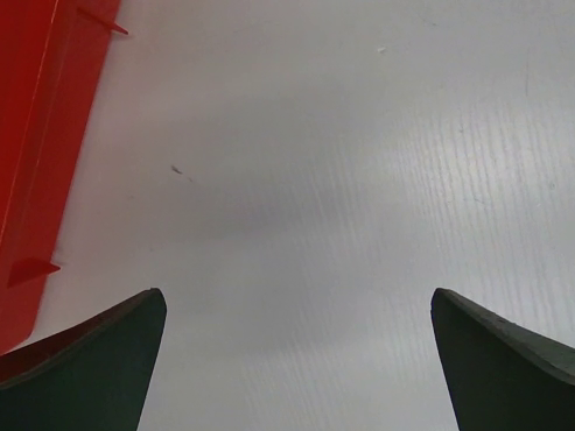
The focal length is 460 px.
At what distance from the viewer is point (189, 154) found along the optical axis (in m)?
0.28

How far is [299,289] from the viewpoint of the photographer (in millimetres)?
277

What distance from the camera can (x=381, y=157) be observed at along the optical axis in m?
0.26

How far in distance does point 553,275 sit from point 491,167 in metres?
0.07

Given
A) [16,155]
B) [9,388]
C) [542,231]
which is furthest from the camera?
[542,231]

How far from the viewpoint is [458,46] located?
25.2 centimetres

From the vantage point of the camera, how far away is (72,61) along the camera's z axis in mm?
234

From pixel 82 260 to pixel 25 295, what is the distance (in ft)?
0.13

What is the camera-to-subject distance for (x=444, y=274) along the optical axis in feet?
0.87

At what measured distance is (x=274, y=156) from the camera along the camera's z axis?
0.888 feet

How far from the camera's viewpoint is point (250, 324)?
28.3 centimetres

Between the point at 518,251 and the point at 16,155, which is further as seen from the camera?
the point at 518,251

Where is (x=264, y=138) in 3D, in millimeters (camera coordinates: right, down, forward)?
(-15, -44, 270)

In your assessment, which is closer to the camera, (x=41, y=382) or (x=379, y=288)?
(x=41, y=382)

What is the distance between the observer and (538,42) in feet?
0.81

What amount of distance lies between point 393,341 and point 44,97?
22.4cm

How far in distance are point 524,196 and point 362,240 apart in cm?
9.4

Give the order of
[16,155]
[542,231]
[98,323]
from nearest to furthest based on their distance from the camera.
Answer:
[98,323] → [16,155] → [542,231]

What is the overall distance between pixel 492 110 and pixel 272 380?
8.16 inches

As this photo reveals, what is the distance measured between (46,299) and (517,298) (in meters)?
0.30

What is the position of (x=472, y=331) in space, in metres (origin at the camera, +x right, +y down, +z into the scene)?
(0.046, 0.029, 0.112)

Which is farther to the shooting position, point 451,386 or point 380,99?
point 380,99

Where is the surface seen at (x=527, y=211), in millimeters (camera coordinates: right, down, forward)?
(134, -2, 255)
